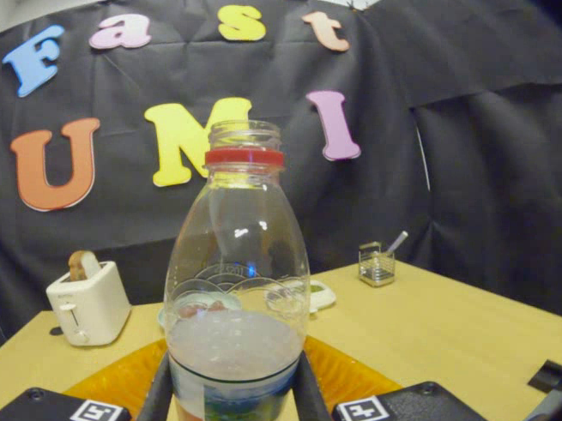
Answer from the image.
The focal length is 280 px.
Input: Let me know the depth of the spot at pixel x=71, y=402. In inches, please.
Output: Depth: 1.9 in.
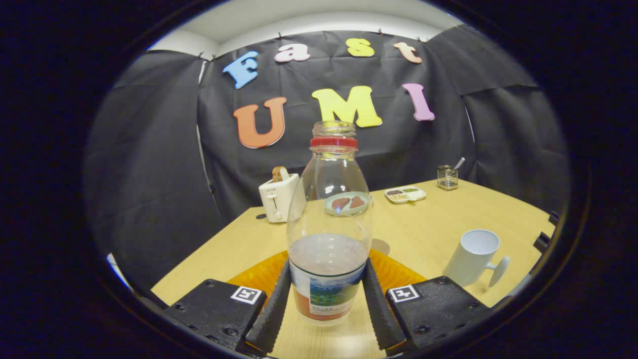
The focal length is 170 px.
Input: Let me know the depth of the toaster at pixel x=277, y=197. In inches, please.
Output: Depth: 22.6 in.
